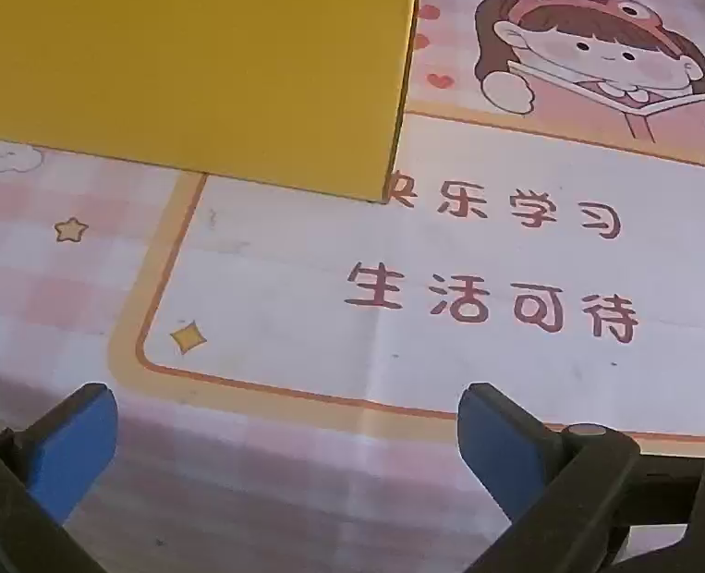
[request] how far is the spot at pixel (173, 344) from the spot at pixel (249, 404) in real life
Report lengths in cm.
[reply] 4.1 centimeters.
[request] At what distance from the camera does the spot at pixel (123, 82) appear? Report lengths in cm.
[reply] 29.6 centimeters.
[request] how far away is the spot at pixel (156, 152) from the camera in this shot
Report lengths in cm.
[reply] 32.7 centimeters.
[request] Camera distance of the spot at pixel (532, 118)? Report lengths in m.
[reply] 0.394 meters.
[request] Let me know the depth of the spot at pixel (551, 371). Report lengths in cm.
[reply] 28.1 centimeters.
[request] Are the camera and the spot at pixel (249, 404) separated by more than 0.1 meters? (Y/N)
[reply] Y.
